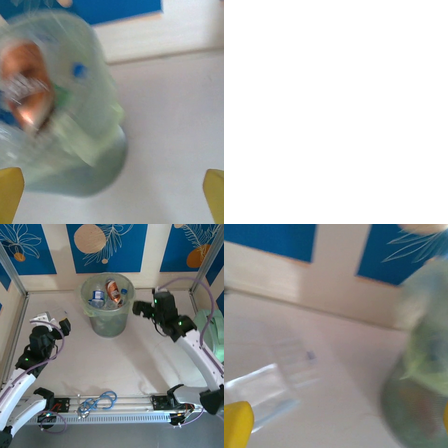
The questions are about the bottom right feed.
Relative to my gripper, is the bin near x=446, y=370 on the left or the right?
Right.
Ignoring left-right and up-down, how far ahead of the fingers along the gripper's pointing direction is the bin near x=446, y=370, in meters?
0.107 m.
